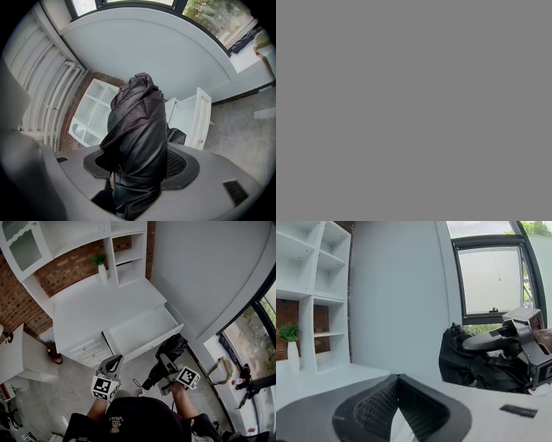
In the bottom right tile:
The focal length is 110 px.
[request] Out of the umbrella at pixel (470, 361) and the vase at pixel (292, 349), which one is the farther away? Answer in a sentence.
[reply] As for the umbrella at pixel (470, 361) and the vase at pixel (292, 349), the farther away is the vase.
[request] quick q: pixel (330, 330) farther from cam than pixel (472, 292)? True or false?
[reply] False
[request] At what distance from the camera does pixel (363, 292) appear? No need to be exact. Tell me briefly.
[reply] Along the camera's viewing axis, pixel (363, 292) is 113 cm out.
[request] Next, the distance between pixel (487, 316) and the vase at pixel (292, 349). No need to be exact. Answer in a sentence.
[reply] From pixel (487, 316) to the vase at pixel (292, 349) it is 167 cm.
